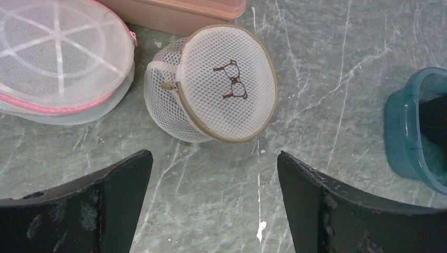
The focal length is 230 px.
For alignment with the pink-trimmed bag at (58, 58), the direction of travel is left.
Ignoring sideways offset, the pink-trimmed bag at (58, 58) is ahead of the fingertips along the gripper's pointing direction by 122 millimetres.
